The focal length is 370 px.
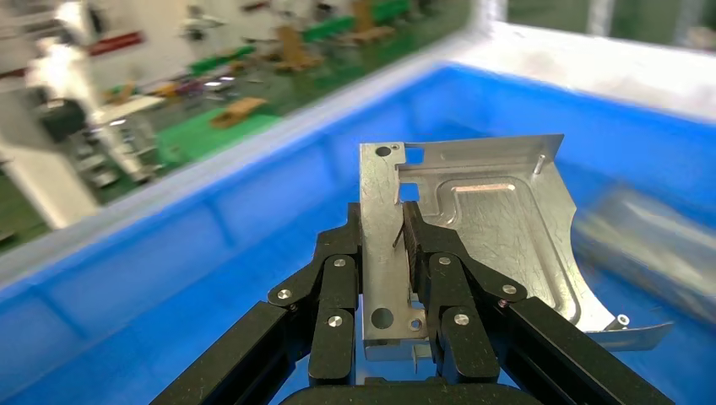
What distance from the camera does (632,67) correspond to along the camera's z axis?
1.526ft

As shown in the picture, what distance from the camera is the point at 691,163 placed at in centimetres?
27.3

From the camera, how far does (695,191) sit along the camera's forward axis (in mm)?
277

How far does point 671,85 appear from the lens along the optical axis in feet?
1.395

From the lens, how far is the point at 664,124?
27.7 cm

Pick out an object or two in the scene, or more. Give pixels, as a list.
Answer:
- blue tray (169, 254)

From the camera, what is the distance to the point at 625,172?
0.313m

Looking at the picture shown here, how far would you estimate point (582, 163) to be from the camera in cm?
34.0
